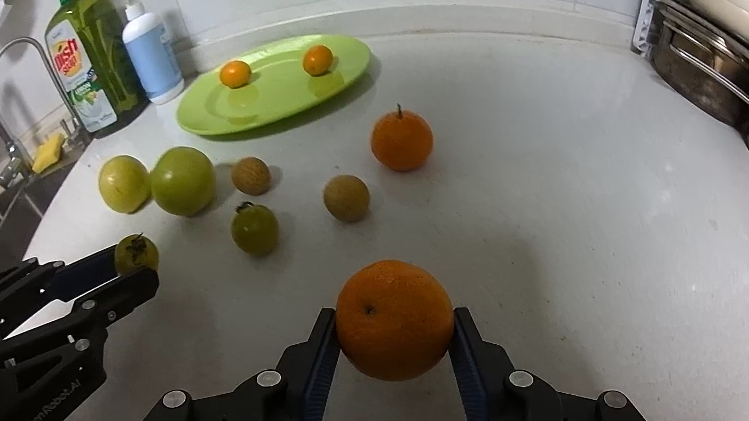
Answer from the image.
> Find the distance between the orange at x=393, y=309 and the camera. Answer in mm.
99 mm
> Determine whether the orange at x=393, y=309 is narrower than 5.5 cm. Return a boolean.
true
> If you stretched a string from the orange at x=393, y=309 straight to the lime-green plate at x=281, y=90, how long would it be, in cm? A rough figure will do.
30 cm
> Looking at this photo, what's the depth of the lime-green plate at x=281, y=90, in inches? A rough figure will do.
12 in
